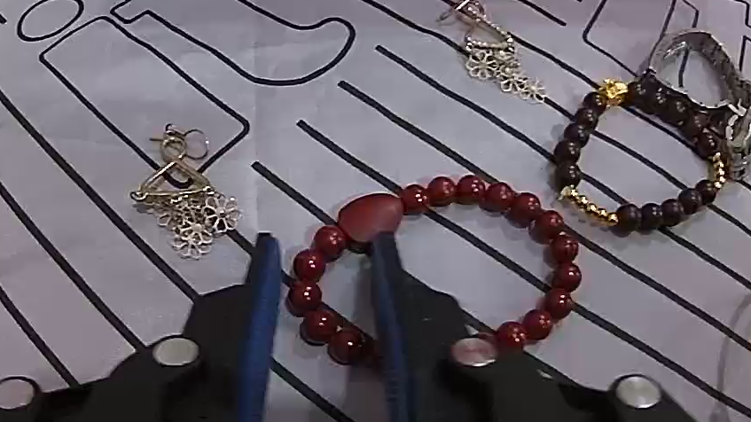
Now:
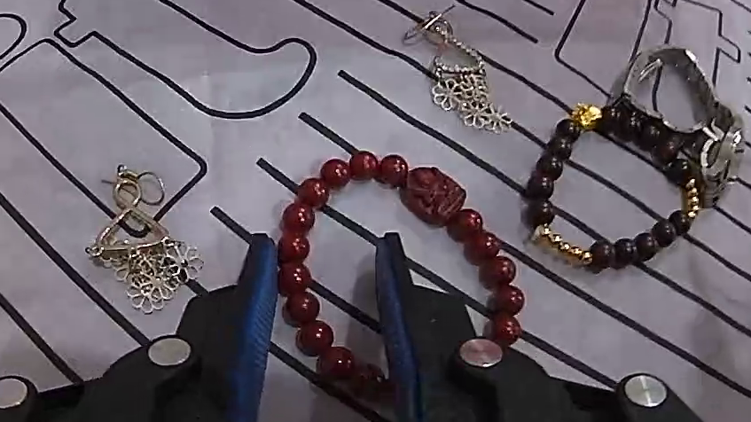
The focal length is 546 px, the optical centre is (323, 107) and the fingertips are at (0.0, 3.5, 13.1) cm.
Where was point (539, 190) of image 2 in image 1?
[566, 155]
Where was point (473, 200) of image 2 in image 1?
[501, 163]
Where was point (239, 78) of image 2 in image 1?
[283, 51]
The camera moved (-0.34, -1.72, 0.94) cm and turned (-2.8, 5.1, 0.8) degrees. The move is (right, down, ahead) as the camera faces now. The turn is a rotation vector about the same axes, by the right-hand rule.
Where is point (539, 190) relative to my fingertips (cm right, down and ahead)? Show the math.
Same point in image 1: (566, 155)
Lens distortion: significant, but it mostly cancels in the depth
Without the rotation = (566, 155) rotated by (2.8, -5.1, -0.8) degrees = (510, 124)
Disparity in y = 124 - 190 = -66 px
Pixels from centre = 124 - 107 = 17 px
Depth = (focal length · move down - pixels from centre · move ahead) / disparity = (546 · (-1.72) - 17 · 0.94) / (-66) = (-939.12 - 15.98) / (-66) = -955.1 / (-66) = 14.5 cm
Right of the camera ≈ 6.1 cm
Down from the camera ≈ 2.4 cm
Offset = (right, down, depth) - fingertips = (6.1, 2.4, 14.5) - (0.0, 3.5, 13.1) = (6.1, -1.1, 1.4) cm
Would closing now pinch that exact spot? no
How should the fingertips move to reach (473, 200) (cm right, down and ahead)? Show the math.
Same point in image 1: (501, 163)
Lens distortion: small
Without the rotation = (501, 163) rotated by (2.8, -5.1, -0.8) degrees = (449, 133)
Disparity in y = 133 - 200 = -67 px
Pixels from centre = 133 - 107 = 26 px
Depth = (focal length · move down - pixels from centre · move ahead) / disparity = (546 · (-1.72) - 26 · 0.94) / (-67) = (-939.12 - 24.44) / (-67) = -963.56 / (-67) = 14.4 cm
Right of the camera ≈ 4.1 cm
Down from the camera ≈ 2.6 cm
Offset = (right, down, depth) - fingertips = (4.1, 2.6, 14.4) - (0.0, 3.5, 13.1) = (4.1, -0.9, 1.3) cm
Would closing now pinch that exact spot? maybe
